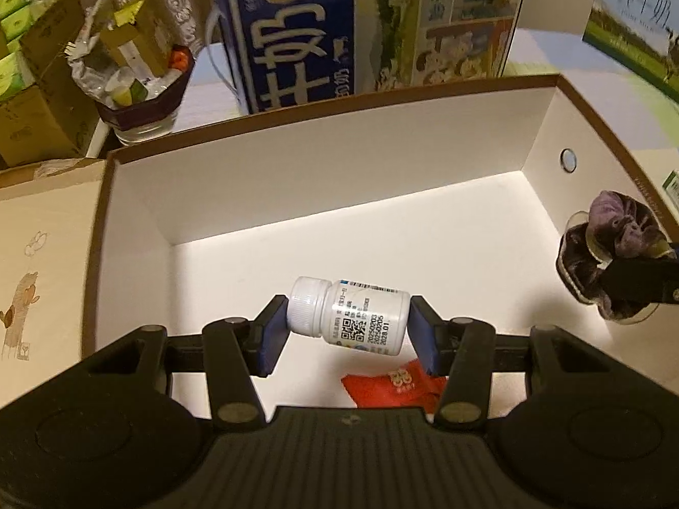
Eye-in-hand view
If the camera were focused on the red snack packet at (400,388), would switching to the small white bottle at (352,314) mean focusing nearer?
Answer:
Yes.
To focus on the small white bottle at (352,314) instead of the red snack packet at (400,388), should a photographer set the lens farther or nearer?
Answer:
Nearer.
